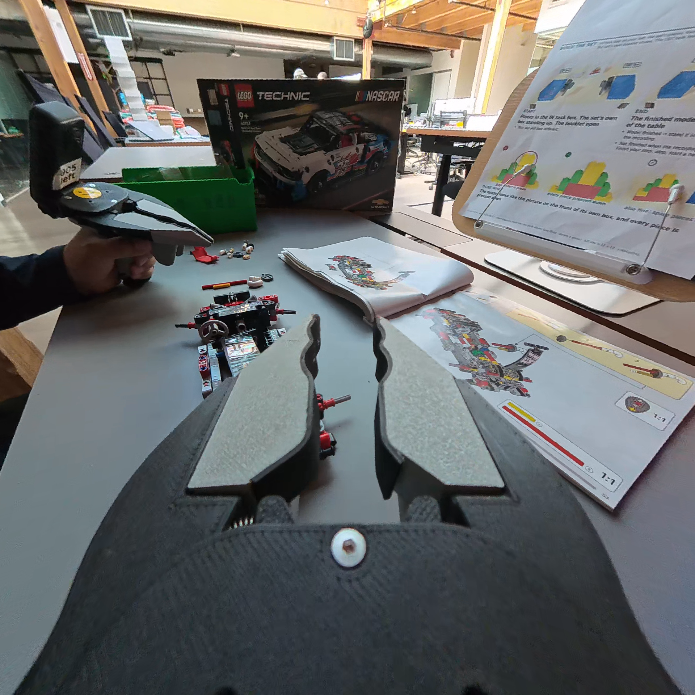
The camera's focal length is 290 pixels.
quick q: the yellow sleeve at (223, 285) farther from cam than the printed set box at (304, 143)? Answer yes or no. No
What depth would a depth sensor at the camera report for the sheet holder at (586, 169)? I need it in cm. About 35.6 centimeters
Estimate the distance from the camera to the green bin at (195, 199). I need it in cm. About 56.6 centimeters
